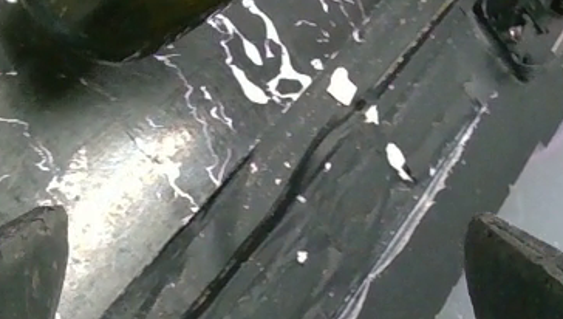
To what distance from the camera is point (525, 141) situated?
0.475m

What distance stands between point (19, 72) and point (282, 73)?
5.43 inches

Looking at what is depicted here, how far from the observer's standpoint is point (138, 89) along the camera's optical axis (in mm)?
312

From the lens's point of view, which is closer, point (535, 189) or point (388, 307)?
point (388, 307)

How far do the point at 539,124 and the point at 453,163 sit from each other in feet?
0.327

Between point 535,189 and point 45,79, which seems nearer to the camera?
point 45,79

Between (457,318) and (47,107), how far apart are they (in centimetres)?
27.3

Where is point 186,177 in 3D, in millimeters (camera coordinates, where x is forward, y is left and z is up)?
(321, 46, -8)

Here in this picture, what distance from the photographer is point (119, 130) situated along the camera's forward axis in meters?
0.305

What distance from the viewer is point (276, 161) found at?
0.357m

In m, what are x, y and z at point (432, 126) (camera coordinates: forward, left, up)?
(0.427, -0.096, 0.021)

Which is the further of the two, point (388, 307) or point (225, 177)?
point (388, 307)

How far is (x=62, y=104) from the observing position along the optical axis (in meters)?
0.291

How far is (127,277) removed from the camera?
300 millimetres

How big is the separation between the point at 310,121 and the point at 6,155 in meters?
0.163

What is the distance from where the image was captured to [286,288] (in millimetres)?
350

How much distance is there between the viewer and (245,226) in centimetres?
34.2

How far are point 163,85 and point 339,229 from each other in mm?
128

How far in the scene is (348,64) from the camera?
0.393 meters

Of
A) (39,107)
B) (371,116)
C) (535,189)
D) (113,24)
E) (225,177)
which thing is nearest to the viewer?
(113,24)

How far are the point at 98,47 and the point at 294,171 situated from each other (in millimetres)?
138

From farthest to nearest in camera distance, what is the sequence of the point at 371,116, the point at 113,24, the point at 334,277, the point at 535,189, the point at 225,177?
the point at 535,189 > the point at 371,116 > the point at 334,277 > the point at 225,177 > the point at 113,24

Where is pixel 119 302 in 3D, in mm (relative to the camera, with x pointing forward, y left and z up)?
(299, 72, -64)
